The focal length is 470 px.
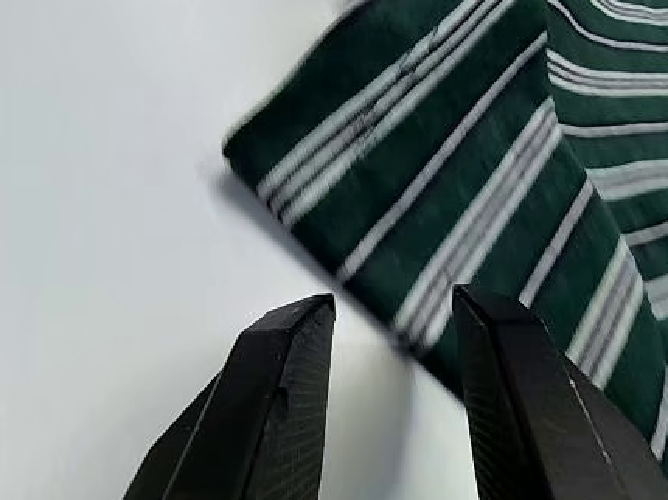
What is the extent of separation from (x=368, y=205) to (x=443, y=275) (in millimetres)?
26

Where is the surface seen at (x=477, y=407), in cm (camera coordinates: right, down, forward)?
(2.4, 2.6, 7.4)

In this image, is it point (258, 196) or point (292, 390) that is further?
point (258, 196)

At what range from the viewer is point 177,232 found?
111 mm

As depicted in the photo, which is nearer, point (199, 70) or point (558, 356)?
point (558, 356)

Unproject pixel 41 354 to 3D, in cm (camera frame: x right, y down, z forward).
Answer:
(-5.7, 2.1, 9.4)

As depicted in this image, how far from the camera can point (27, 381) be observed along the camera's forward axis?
9.1 centimetres

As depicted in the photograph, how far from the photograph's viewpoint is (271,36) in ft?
0.466

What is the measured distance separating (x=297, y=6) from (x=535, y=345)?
128 mm

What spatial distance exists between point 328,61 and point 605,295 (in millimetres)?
102

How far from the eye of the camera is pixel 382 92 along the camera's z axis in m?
0.131

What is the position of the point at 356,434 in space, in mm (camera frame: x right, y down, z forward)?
(5, 41, 102)

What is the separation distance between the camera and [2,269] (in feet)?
0.322

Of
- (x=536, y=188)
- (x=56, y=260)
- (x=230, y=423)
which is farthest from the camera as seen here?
(x=536, y=188)

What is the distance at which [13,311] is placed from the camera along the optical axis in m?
0.096

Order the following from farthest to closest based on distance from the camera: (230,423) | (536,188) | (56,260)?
1. (536,188)
2. (56,260)
3. (230,423)

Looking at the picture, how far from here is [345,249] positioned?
0.118 metres

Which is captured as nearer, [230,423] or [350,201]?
[230,423]

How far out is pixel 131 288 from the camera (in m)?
0.104

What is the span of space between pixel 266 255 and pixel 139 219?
0.029m

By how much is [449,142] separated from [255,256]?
6.3cm

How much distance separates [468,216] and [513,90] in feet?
0.160

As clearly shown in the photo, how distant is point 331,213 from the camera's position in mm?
120
